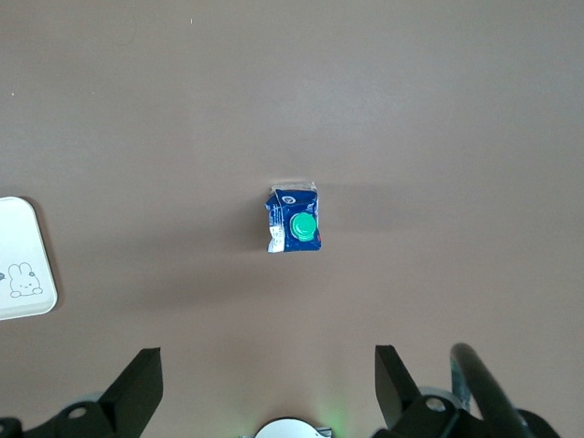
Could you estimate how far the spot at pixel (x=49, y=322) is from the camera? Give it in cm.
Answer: 68.2cm
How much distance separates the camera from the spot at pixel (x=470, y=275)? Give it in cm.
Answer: 67.9cm
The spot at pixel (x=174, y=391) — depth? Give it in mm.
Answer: 711mm
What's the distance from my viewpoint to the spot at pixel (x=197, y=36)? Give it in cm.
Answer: 60.0cm
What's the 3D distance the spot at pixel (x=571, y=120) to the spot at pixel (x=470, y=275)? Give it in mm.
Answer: 325mm
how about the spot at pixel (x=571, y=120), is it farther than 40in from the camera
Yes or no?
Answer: no
